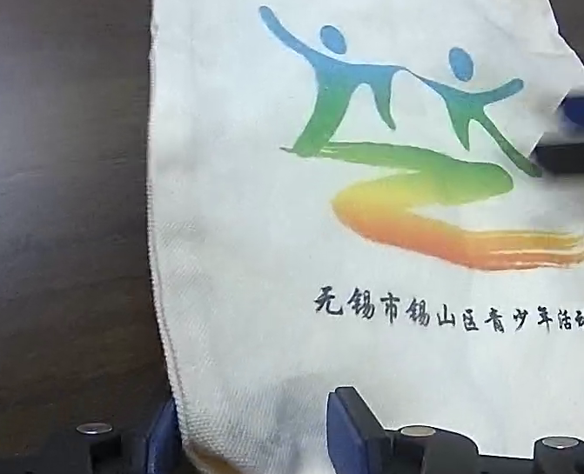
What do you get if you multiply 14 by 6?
Multiplying 14 by 6 gives 84.
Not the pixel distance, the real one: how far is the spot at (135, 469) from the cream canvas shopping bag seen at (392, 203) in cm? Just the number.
16
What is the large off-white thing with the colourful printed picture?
It looks like a canvas cloth bag.
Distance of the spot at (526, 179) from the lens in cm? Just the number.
27
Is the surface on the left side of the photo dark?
Yes, it's dark brown.
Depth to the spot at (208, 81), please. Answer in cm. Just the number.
23
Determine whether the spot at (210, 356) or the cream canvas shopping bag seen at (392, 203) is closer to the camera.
spot at (210, 356)
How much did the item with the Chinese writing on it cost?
The photo doesn't show a price, so I can't tell what it cost.
